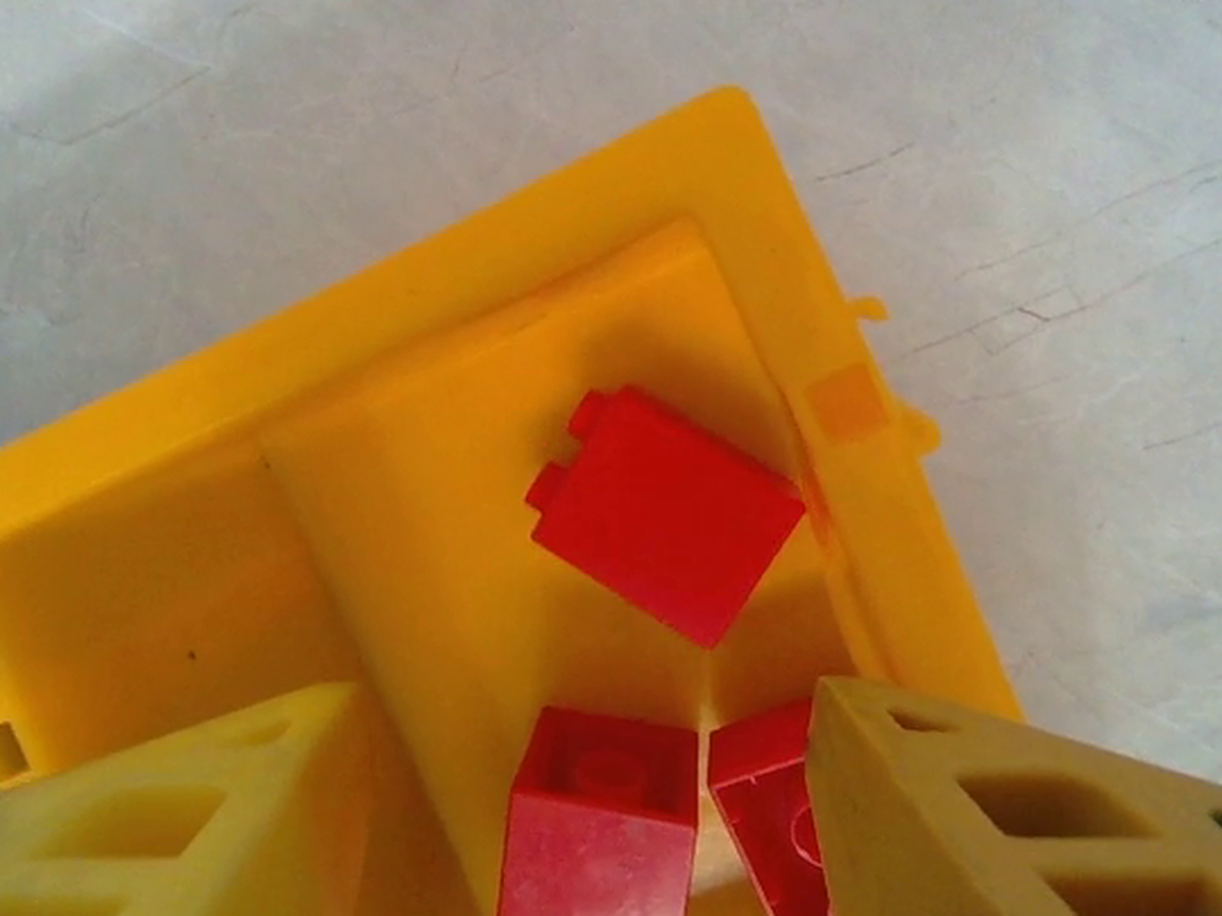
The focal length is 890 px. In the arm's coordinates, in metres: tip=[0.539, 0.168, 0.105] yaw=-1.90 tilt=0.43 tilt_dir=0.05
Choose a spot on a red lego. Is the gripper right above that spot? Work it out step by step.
Red lego: pixel (660, 511)
Spot straight below the gripper: (643, 576)
Offset right in the image ≈ 0.003 m
Offset up in the image ≈ 0.013 m
Image right, in the arm's axes = (cos(yaw), sin(yaw)) = (cos(-1.90), sin(-1.90)) = (-0.323, -0.946)
Image up, in the arm's axes = (-sin(yaw), cos(yaw)) = (0.946, -0.323)
Move = offset right · image right + offset up · image up = 0.003 · (-0.323, -0.946) + 0.013 · (0.946, -0.323) = (0.011, -0.007) m
New position = tip + move = (0.539, 0.168) + (0.011, -0.007) = (0.550, 0.161) m
Length of the move = √(0.011² + (-0.007)²) = 0.013 m
Lined up (within 0.02 m)? 0.013 < 0.02, so yes
